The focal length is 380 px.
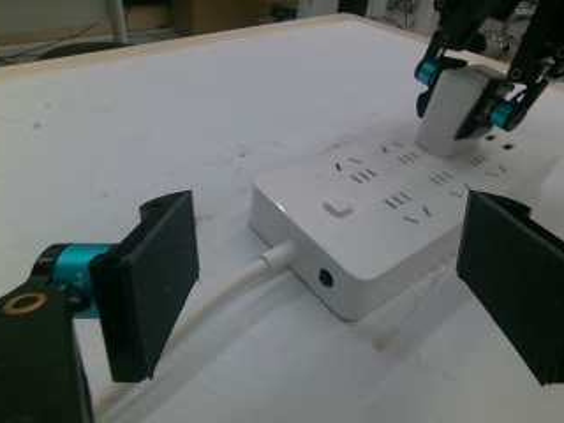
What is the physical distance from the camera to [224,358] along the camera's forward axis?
0.155 m

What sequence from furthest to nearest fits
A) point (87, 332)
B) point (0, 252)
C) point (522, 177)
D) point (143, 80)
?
point (143, 80)
point (522, 177)
point (0, 252)
point (87, 332)

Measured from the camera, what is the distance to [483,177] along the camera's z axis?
23.1 cm

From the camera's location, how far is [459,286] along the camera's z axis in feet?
0.648

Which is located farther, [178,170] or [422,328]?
[178,170]

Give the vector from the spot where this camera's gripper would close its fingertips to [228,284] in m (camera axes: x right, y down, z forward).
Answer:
(-0.037, 0.025, 0.054)

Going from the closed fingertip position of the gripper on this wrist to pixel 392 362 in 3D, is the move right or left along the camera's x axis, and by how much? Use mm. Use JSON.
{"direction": "right", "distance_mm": 33}

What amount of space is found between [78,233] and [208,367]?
10.5 centimetres

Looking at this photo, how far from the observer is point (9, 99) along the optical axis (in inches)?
12.00

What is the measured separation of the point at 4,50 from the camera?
2.145 m

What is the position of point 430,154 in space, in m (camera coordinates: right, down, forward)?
(0.097, -0.037, 0.246)

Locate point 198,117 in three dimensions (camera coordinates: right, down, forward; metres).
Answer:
(-0.068, -0.078, 0.315)

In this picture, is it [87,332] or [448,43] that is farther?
[448,43]

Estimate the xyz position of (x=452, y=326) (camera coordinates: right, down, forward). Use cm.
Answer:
(8.0, 5.4, 17.6)

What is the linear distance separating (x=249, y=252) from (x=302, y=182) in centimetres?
4.7

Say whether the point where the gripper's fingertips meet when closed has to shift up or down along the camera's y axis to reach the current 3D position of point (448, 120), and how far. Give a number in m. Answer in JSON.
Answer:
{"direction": "up", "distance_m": 0.063}

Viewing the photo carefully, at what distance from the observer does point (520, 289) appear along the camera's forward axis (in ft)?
0.264

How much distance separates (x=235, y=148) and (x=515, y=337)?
230mm

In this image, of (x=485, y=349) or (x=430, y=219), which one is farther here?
(x=430, y=219)

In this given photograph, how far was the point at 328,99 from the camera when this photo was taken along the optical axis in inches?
14.71

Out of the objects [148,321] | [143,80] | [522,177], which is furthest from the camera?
[143,80]

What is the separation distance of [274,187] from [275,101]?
0.181m

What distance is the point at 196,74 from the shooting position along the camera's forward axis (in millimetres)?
382

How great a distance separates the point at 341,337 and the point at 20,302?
0.130 meters

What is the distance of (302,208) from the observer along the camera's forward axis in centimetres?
18.8

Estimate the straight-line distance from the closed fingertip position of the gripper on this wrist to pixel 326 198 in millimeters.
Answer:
86

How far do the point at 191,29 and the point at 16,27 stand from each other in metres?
1.542
